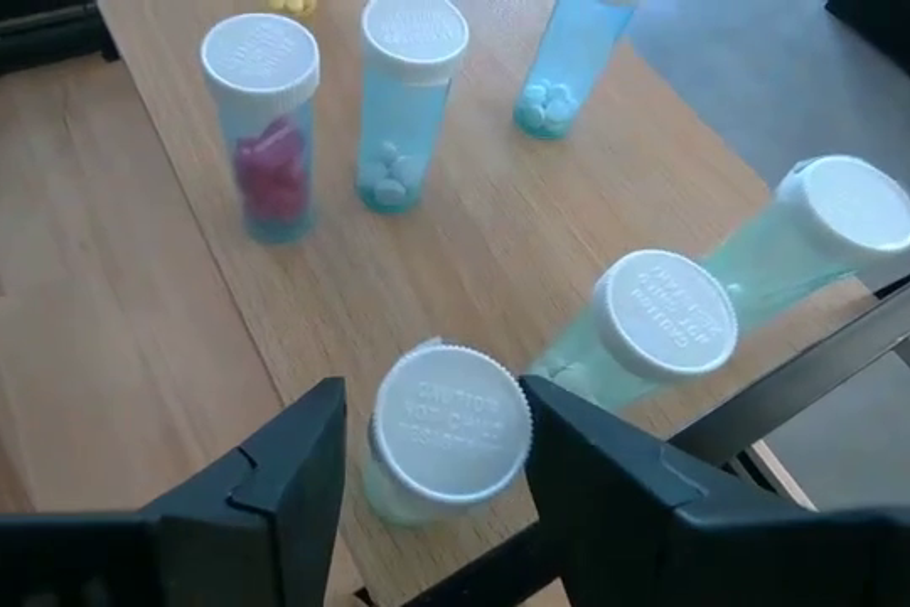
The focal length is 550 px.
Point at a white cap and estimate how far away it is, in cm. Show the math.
Position in the image: (449, 422)
Opposite edges: (371, 425), (529, 425)
Apparent size = 529 − 371 = 158 px
Actual size ≈ 2.6 cm
Depth = focal length × actual size / apparent size = 550 × 2.6 / 158 = 9.1 cm
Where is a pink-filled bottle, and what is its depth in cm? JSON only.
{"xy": [260, 127], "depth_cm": 12.6}
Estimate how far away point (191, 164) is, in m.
0.179
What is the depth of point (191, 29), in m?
0.207
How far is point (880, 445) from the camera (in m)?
1.218
